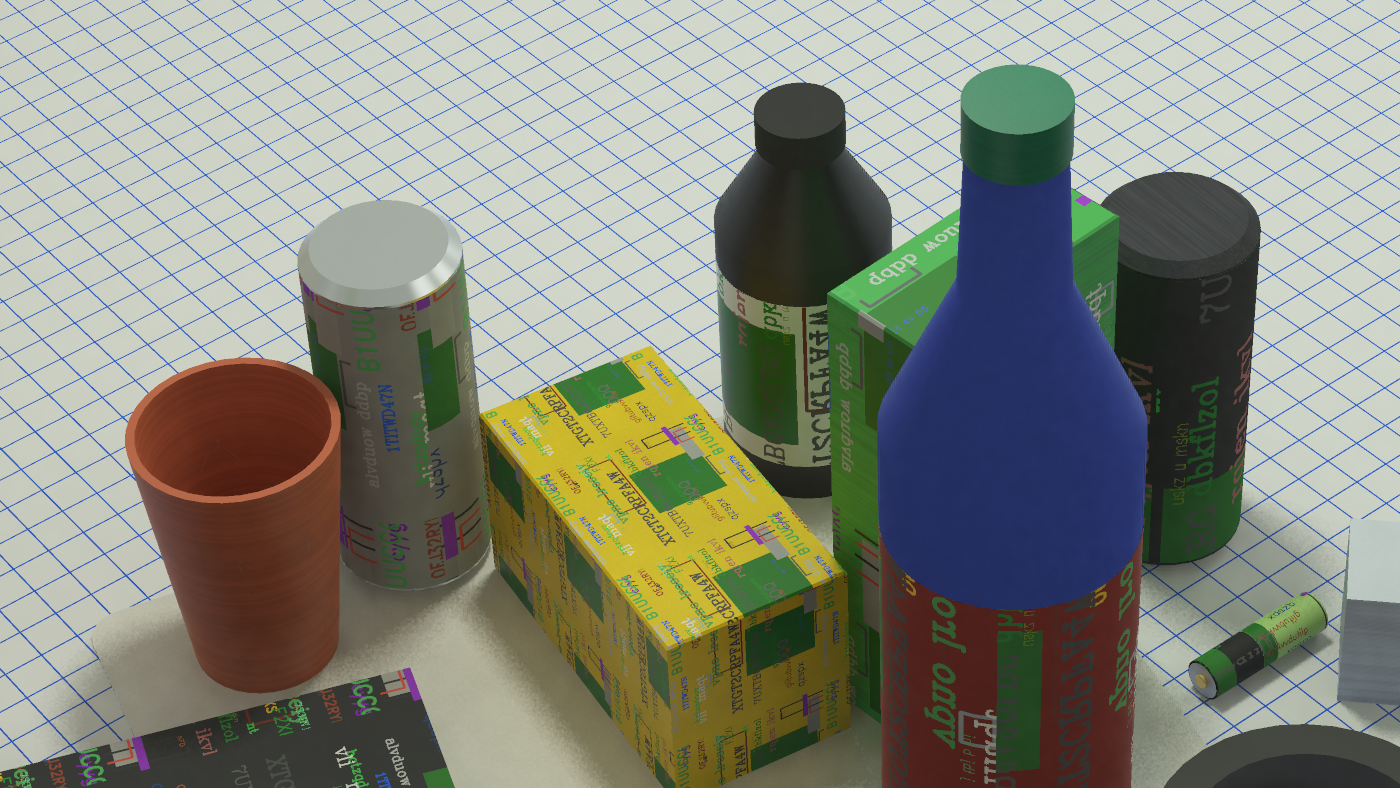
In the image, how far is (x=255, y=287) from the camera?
4.760 ft

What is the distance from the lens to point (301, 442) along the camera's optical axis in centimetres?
128.2

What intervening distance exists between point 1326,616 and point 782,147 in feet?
0.776

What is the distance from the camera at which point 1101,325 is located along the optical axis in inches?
47.76

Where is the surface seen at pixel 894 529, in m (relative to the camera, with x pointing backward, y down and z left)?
(-1.105, 0.038, -0.055)

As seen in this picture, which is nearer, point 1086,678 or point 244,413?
point 1086,678

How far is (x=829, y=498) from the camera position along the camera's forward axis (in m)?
1.352

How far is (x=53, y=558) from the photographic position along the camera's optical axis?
1.347 m

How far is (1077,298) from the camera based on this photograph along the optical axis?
1067 millimetres

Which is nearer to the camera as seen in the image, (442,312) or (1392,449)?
(442,312)

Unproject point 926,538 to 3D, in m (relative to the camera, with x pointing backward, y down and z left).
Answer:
(-1.092, 0.040, -0.063)

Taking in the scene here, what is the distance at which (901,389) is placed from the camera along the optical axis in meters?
1.090

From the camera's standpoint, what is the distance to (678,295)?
1.438 meters

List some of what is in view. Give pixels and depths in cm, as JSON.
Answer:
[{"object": "cup", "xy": [252, 544], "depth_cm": 123.8}, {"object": "can", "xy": [1188, 351], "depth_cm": 125.3}]

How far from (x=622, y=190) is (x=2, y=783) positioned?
0.366 meters

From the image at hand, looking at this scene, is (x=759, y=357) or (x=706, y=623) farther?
(x=759, y=357)

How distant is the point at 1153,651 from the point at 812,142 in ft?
0.666

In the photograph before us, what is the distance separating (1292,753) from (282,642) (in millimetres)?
327
